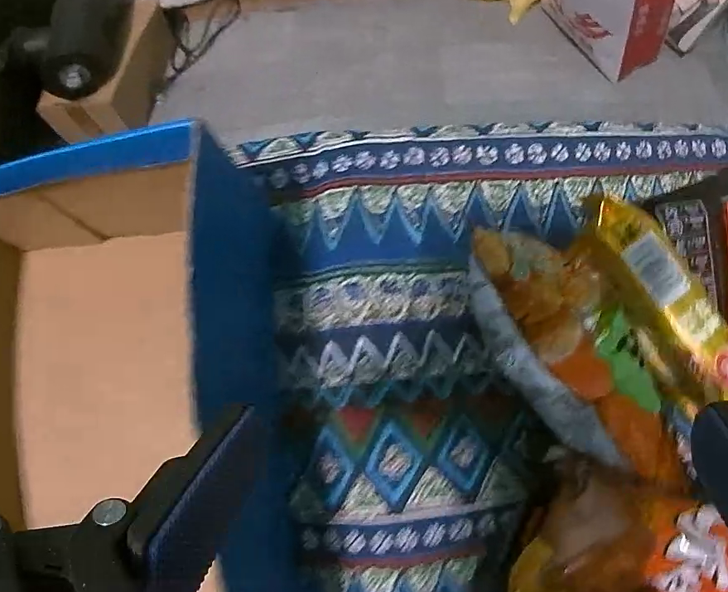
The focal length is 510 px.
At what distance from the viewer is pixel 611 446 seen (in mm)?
198

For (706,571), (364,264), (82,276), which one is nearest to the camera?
(706,571)

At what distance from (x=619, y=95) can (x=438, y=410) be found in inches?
26.77

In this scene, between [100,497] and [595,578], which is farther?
[100,497]

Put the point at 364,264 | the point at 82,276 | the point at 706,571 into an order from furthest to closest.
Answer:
the point at 82,276 > the point at 364,264 > the point at 706,571

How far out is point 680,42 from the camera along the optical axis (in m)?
0.657

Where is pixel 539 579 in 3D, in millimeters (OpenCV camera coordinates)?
(69, 125, 187)

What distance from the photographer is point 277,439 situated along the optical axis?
0.262 m

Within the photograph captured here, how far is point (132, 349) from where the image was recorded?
0.298 metres

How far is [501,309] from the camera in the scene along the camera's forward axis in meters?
0.216

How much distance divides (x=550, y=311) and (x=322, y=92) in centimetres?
64.5

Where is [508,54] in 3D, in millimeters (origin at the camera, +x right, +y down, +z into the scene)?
(221, -389, 728)

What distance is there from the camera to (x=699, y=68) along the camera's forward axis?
67.9 centimetres

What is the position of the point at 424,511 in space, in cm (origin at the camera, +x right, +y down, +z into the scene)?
(2.7, 11.0, 24.4)

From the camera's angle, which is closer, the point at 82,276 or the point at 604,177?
the point at 604,177

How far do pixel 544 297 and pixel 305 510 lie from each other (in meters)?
0.168

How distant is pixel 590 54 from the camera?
26.35 inches

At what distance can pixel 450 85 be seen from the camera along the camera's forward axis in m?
0.728

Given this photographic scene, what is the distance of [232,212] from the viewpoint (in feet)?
0.743

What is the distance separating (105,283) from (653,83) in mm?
822

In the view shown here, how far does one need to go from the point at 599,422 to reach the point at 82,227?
0.314 m

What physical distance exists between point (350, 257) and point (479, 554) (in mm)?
173
